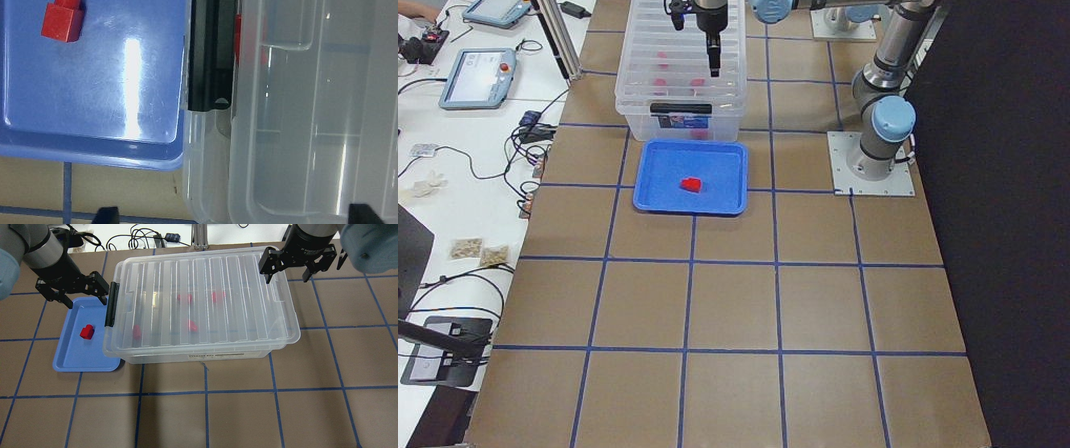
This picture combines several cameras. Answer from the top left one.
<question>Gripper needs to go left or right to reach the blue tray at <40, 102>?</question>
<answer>left</answer>
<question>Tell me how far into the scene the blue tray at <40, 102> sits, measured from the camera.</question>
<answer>about 0.456m</answer>
